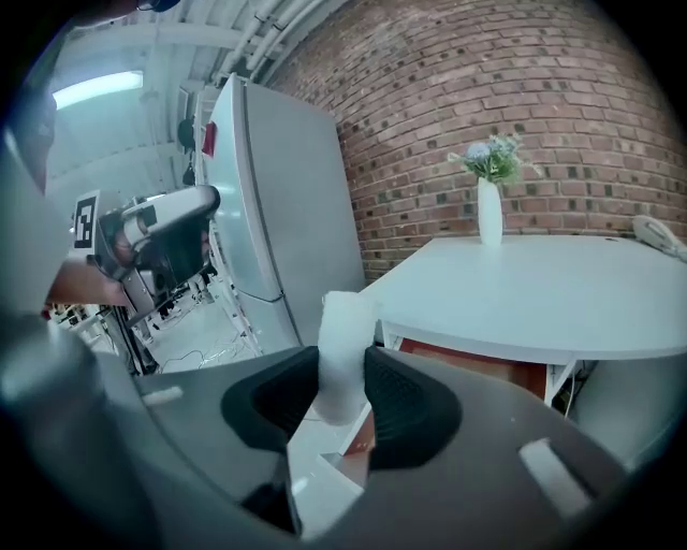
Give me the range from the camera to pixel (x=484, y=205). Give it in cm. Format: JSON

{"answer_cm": 37.7}

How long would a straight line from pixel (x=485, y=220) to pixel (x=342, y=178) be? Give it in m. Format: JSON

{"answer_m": 0.658}

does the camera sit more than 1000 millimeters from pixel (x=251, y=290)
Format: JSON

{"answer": false}

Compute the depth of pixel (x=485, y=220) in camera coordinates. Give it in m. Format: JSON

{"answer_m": 0.390}

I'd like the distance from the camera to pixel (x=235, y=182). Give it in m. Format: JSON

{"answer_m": 0.425}

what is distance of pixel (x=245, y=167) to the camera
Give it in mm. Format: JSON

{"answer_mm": 409}

